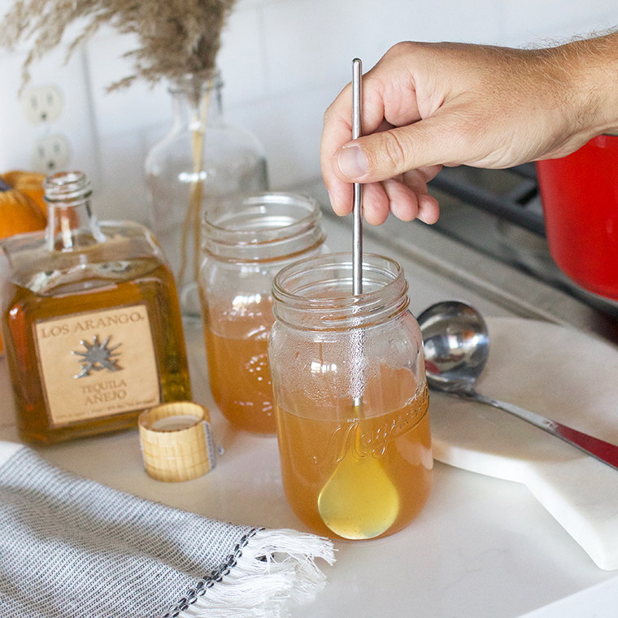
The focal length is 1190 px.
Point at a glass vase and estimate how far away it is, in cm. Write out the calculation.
Location: (197, 176)
Opposite edges: (182, 310), (214, 71)
Size in the image = sqrt((214 - 182)**2 + (310 - 71)**2) = 241 px
Real size ~ 17.4 cm
Distance = focal length * real size / size in the image = 1190 * 17.4 / 241 = 85.9 cm
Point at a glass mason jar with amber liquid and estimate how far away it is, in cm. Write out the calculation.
Location: (349, 398)
Opposite edges: (334, 254), (366, 537)
Size in the image = sqrt((366 - 334)**2 + (537 - 254)**2) = 285 px
Real size ~ 14.3 cm
Distance = focal length * real size / size in the image = 1190 * 14.3 / 285 = 59.7 cm
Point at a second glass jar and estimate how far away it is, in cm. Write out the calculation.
Location: (249, 295)
Opposite edges: (231, 420), (263, 194)
Size in the image = sqrt((263 - 231)**2 + (420 - 194)**2) = 228 px
Real size ~ 13.3 cm
Distance = focal length * real size / size in the image = 1190 * 13.3 / 228 = 69.4 cm
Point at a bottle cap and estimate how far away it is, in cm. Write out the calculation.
Location: (176, 441)
Opposite edges: (167, 403), (186, 480)
Size in the image = sqrt((186 - 167)**2 + (480 - 403)**2) = 79 px
Real size ~ 4.4 cm
Distance = focal length * real size / size in the image = 1190 * 4.4 / 79 = 66.3 cm
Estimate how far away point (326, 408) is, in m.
0.594
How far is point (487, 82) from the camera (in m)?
0.603
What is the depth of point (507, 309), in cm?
84.8
